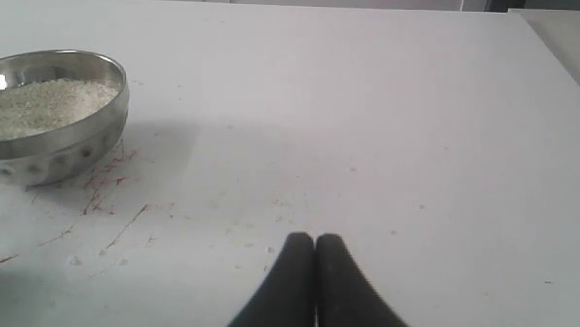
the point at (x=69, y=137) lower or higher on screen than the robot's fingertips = higher
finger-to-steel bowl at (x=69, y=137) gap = 12 in
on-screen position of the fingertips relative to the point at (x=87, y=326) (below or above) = above
